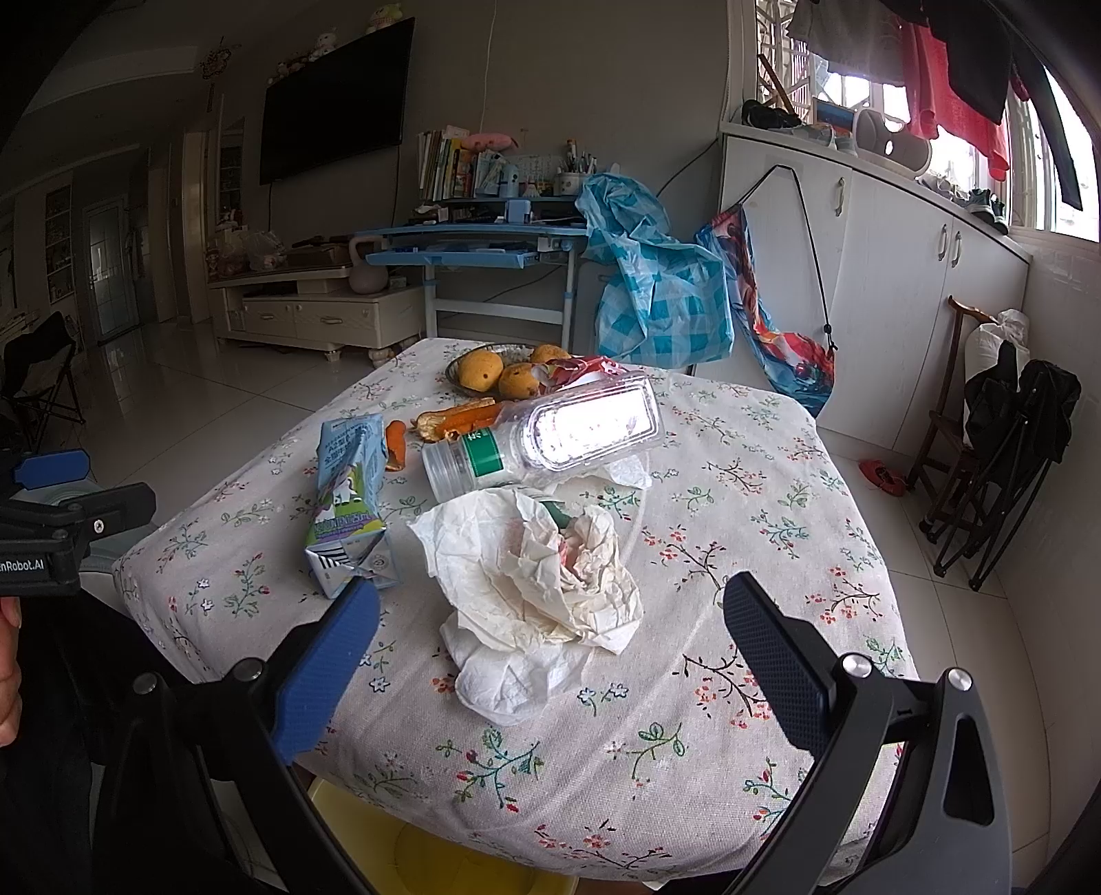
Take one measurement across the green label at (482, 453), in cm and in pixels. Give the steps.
True size ≈ 2.9 cm
Edges: (475, 431), (489, 473)
Size in the image = √((489 − 475)² + (473 − 431)²) = 44 px
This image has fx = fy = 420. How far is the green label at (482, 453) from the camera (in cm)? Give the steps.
Distance = focal length × true size / size in the image = 420 × 2.9 / 44 = 27.7 cm
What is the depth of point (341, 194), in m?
1.689
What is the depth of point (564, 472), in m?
0.282
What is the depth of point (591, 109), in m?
1.172
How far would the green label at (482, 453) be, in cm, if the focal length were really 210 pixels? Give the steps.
Distance = focal length × true size / size in the image = 210 × 2.9 / 44 = 13.8 cm
